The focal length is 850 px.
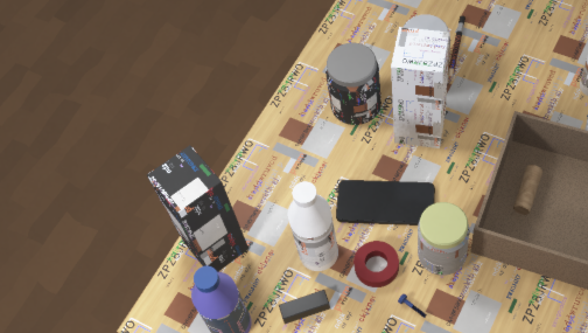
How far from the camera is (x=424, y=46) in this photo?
1.138 metres

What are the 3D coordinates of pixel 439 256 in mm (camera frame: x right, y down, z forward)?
(193, 119, 1117)

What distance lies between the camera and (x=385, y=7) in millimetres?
1430

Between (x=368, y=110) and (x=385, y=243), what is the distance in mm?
216

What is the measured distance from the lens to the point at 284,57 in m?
2.241

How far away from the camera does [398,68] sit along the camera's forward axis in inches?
44.36

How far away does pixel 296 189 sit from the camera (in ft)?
3.492

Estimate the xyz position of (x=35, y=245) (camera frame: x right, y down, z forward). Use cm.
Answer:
(-61.0, 18.7, 204.7)

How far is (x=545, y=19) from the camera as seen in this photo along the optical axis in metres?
1.377

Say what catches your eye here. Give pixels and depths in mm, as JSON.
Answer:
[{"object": "bottle", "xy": [313, 228], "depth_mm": 1091}, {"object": "box", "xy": [200, 208], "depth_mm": 1073}]

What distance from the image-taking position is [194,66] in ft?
7.428

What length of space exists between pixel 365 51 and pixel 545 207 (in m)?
0.344

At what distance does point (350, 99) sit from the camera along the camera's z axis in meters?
1.254
